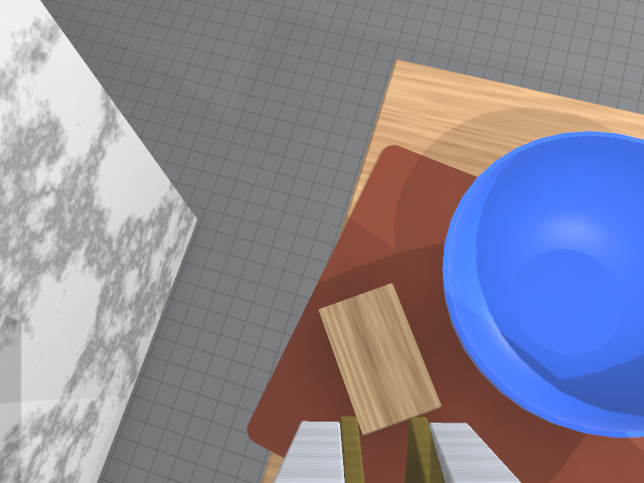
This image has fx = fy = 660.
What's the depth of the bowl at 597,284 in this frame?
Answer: ~448 millimeters
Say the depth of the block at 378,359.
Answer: ~415 millimeters
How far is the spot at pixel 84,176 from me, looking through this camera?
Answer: ~784 millimeters
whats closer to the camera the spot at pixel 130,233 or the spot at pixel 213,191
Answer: The spot at pixel 130,233
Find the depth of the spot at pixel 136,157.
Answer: ~903 millimeters
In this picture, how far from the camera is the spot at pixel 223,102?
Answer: ~1283 millimeters
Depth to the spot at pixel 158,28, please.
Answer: ~1345 millimeters
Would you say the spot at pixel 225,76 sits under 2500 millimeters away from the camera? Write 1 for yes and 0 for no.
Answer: 1
